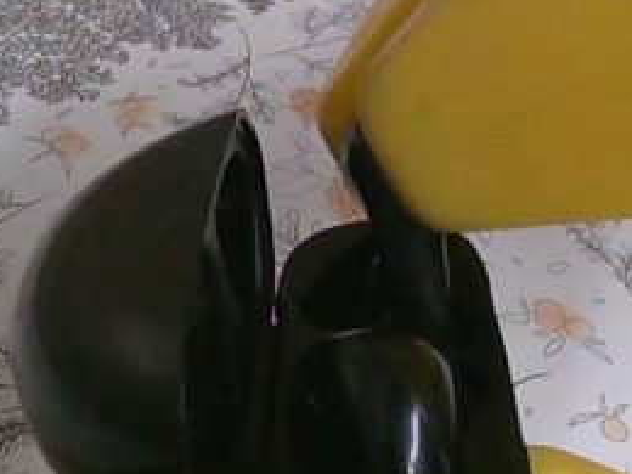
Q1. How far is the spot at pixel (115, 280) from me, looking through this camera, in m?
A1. 0.068

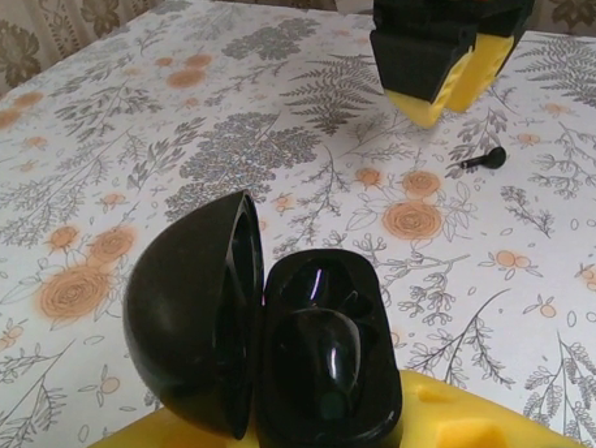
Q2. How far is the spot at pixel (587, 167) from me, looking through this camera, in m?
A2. 0.363

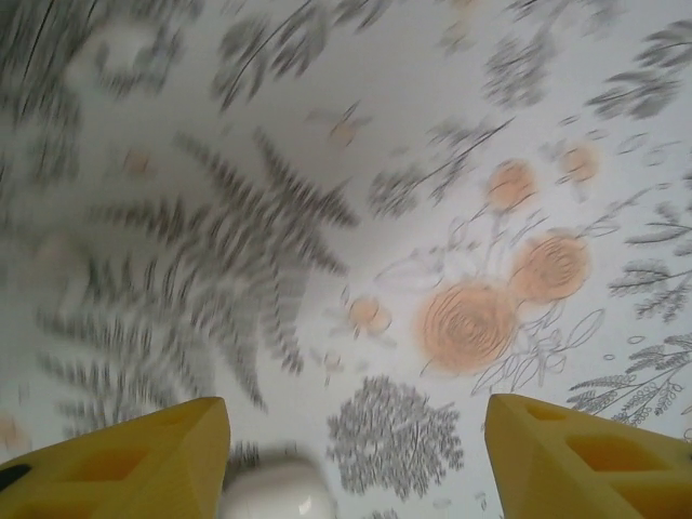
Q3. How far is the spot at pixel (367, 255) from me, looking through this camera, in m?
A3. 0.162

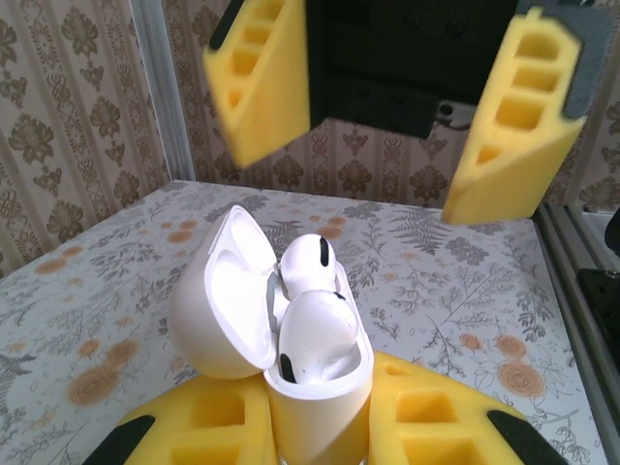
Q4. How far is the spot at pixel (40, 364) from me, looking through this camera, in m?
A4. 0.381

